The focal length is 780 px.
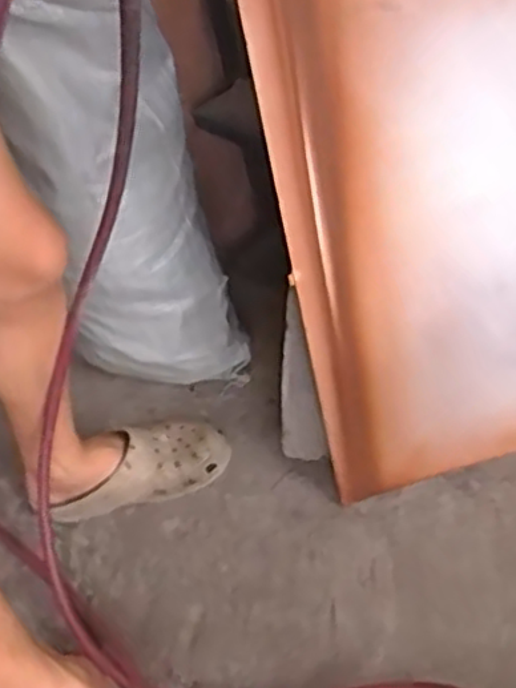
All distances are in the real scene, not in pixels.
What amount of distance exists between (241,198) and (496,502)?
2.011 feet

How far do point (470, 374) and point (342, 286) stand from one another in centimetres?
19.6

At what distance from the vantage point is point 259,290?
1.288 m

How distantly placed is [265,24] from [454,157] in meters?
0.237

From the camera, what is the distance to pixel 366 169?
0.760 m

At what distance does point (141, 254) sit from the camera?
99.6 cm

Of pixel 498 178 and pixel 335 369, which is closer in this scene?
pixel 498 178

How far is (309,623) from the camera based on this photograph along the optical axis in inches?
37.26

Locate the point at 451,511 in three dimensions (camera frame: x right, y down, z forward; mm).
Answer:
(245, 207, 987)

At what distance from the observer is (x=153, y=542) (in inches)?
41.98

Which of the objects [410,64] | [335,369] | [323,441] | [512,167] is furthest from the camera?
[323,441]

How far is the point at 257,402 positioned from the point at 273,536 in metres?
0.206

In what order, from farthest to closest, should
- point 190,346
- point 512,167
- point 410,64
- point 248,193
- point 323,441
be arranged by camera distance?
point 248,193 → point 190,346 → point 323,441 → point 512,167 → point 410,64

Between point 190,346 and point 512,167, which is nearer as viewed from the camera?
point 512,167

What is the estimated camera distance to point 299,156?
2.417 feet

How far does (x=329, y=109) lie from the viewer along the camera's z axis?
27.91 inches

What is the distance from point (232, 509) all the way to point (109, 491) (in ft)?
0.506

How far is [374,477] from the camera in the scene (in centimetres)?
99.6

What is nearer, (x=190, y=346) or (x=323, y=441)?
(x=323, y=441)

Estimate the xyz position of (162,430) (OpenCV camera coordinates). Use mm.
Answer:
(-117, 108, 1096)

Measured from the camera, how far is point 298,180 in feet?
2.469

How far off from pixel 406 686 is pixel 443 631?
3.35 inches

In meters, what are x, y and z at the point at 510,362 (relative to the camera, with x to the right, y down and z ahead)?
(0.298, 0.022, 0.898)
